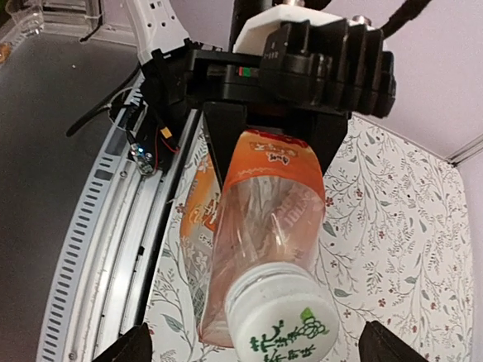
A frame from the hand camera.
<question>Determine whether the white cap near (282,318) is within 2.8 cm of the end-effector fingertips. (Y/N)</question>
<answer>N.</answer>
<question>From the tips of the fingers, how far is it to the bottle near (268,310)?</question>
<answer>About 1.6 in.</answer>
